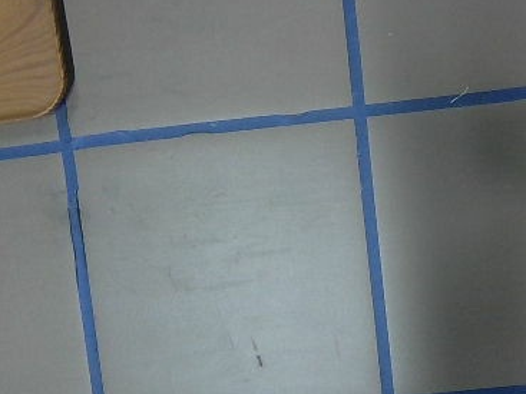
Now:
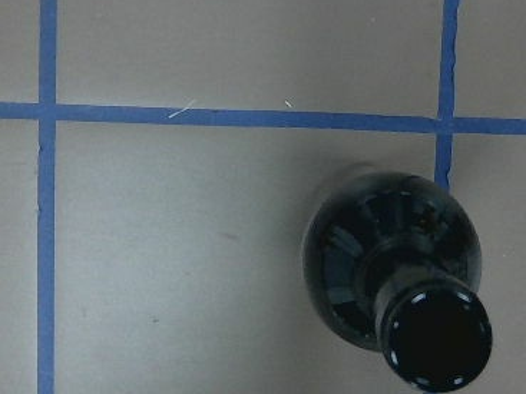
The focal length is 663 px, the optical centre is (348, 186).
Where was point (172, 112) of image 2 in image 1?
[452, 98]
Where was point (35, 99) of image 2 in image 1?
[349, 104]
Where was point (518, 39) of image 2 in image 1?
out of view
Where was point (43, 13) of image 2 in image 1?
[349, 39]
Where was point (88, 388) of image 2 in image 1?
[412, 317]
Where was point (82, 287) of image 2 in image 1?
[400, 240]
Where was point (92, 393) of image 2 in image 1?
[416, 320]
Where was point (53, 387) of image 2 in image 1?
[386, 319]
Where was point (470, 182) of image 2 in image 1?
out of view
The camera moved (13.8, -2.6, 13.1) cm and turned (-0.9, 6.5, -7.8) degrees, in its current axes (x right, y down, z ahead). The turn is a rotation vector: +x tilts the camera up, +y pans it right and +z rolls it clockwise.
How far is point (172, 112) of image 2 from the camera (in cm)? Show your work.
In image 1: (452, 98)
Lens distortion: small
Corrected for the turn = (452, 98) rotated by (0.9, -6.5, 7.8) degrees = (388, 98)
Disparity in x = 388 − 172 = 216 px
Pixels from centre = 388 − 348 = 40 px
Depth = (focal length × move right − pixels from centre × move ahead) / disparity = (663 × 13.8 − 40 × 13.1) / 216 = (9149.4 − 524) / 216 = 8625.4 / 216 = 39.9 cm
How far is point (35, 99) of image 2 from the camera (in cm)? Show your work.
In image 1: (349, 104)
Lens distortion: small
Corrected for the turn = (349, 104) rotated by (0.9, -6.5, 7.8) degrees = (286, 89)
Disparity in x = 286 − 35 = 251 px
Pixels from centre = 286 − 348 = -62 px
Depth = (focal length × move right − pixels from centre × move ahead) / disparity = (663 × 13.8 − (-62) × 13.1) / 251 = (9149.4 − (-812.2)) / 251 = 9961.6 / 251 = 39.7 cm
